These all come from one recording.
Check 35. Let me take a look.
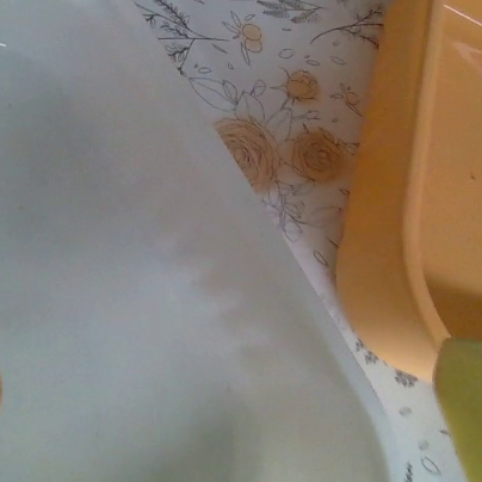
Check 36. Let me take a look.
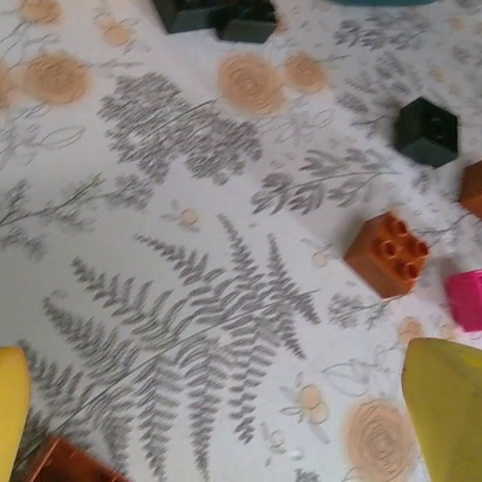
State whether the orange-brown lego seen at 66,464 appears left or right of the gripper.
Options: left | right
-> left
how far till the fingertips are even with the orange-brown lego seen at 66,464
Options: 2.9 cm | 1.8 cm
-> 2.9 cm
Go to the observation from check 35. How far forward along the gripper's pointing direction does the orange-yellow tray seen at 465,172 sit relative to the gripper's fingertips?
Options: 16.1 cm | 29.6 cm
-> 16.1 cm
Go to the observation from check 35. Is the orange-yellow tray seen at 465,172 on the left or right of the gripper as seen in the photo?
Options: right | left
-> right
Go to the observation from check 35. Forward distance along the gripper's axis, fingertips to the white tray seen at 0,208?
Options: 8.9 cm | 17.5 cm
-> 8.9 cm
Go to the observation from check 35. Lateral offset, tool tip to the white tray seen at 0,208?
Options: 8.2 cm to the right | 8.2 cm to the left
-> 8.2 cm to the left
